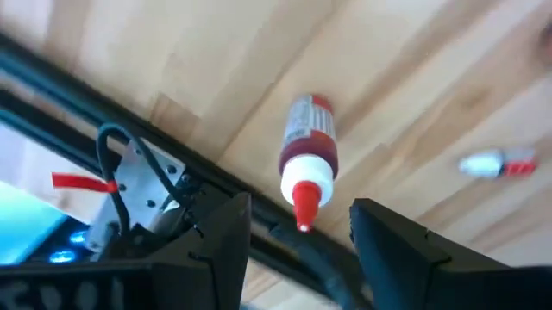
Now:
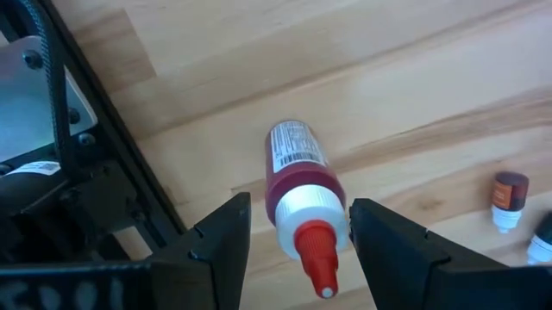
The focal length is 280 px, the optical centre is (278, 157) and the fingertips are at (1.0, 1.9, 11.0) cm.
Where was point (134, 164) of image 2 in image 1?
[220, 179]
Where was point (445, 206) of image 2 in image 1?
[495, 92]
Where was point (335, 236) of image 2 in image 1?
[320, 194]
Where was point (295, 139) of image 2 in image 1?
[295, 117]
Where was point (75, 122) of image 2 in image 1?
[175, 172]
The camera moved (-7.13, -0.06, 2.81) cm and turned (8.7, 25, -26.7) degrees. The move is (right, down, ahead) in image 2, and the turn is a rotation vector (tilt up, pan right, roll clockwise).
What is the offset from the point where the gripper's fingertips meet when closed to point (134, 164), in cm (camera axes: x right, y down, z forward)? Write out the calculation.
Match in image 1: (220, 179)
Lens distortion: small
Corrected for the turn = (220, 179) rotated by (-8.7, -25, 26.7) degrees = (55, 163)
Shift in x = 55 - 134 = -79 px
Pixels from centre = 55 - 278 = -223 px
Depth = (focal length * move right - pixels from centre * move ahead) / shift = (280 * (-7.13) - (-223) * 2.81) / (-79) = (-1996.4 - (-626.63)) / (-79) = -1369.77 / (-79) = 17.3 cm
Right of the camera = (x - centre x) * depth / focal length = (134 - 278) * 17.3 / 280 = -8.9 cm
Down from the camera = (y - centre y) * depth / focal length = (164 - 157) * 17.3 / 280 = 0.4 cm
Offset = (right, down, depth) - fingertips = (-8.9, 0.4, 17.3) - (1.0, 1.9, 11.0) = (-9.9, -1.5, 6.3) cm
Between the fingers? no
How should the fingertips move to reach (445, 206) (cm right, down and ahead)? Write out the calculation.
Match in image 1: (495, 92)
Lens distortion: small
Corrected for the turn = (495, 92) rotated by (-8.7, -25, 26.7) degrees = (340, 202)
Shift in x = 340 - 445 = -105 px
Pixels from centre = 340 - 278 = 62 px
Depth = (focal length * move right - pixels from centre * move ahead) / shift = (280 * (-7.13) - 62 * 2.81) / (-105) = (-1996.4 - 174.22) / (-105) = -2170.62 / (-105) = 20.7 cm
Right of the camera ≈ 12.5 cm
Down from the camera ≈ 3.6 cm
Offset = (right, down, depth) - fingertips = (12.5, 3.6, 20.7) - (1.0, 1.9, 11.0) = (11.5, 1.7, 9.7) cm
Between the fingers? no
